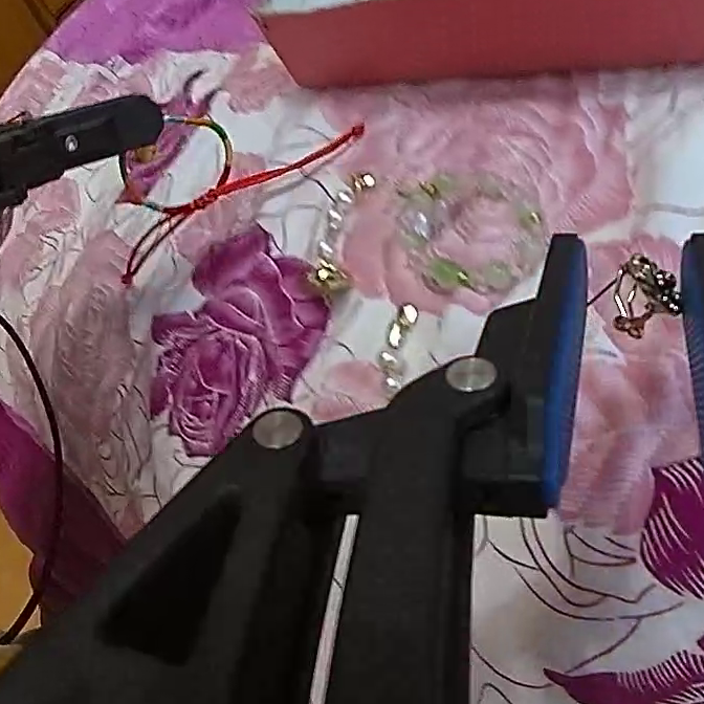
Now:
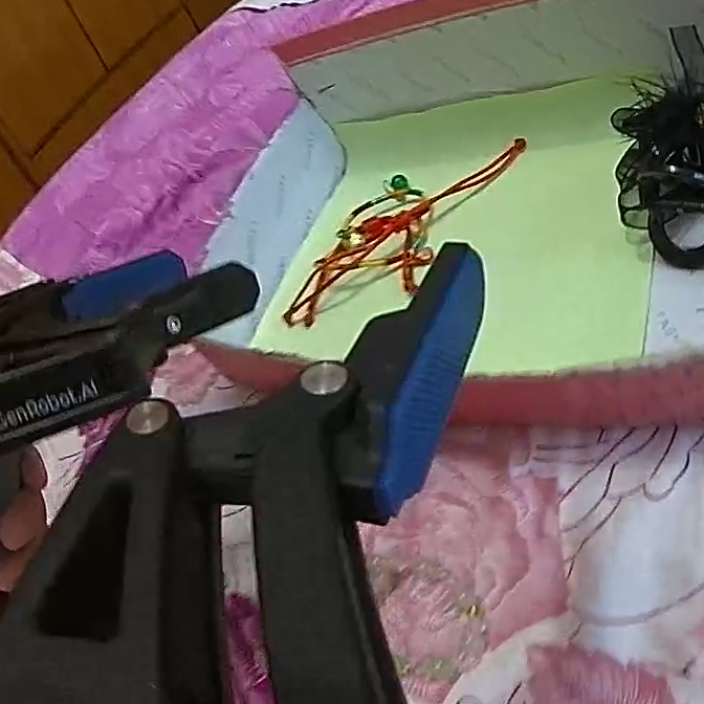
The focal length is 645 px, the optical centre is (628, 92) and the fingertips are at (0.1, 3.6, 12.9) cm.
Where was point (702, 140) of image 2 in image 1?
out of view
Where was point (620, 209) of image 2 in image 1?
out of view
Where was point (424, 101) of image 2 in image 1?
out of view
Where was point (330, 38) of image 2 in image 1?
out of view
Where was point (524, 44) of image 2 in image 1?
out of view
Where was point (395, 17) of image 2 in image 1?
out of view
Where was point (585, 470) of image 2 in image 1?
[649, 97]
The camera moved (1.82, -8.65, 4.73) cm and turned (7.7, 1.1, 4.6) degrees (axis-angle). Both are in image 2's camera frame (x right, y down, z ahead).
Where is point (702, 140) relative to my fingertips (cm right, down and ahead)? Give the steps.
Same point in image 1: out of view, so can't triangulate
Depth by eye ≈ 22.9 cm
Right of the camera = (x - centre x) * depth / focal length = (702 - 628) * 22.9 / 645 = 2.6 cm
Down from the camera = (y - centre y) * depth / focal length = (140 - 92) * 22.9 / 645 = 1.7 cm
From the fingertips = (right, down, depth) - fingertips = (2.6, 1.7, 22.9) - (0.1, 3.6, 12.9) = (2.5, -1.9, 10.0) cm
Is that point where the fingertips would close? no
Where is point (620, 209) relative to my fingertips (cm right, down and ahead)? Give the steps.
Same point in image 1: out of view, so can't triangulate
Depth by eye ≈ 24.6 cm
Right of the camera = (x - centre x) * depth / focal length = (620 - 628) * 24.6 / 645 = -0.3 cm
Down from the camera = (y - centre y) * depth / focal length = (209 - 92) * 24.6 / 645 = 4.5 cm
From the fingertips = (right, down, depth) - fingertips = (-0.3, 4.5, 24.6) - (0.1, 3.6, 12.9) = (-0.4, 0.9, 11.7) cm
Is that point where the fingertips would close? no
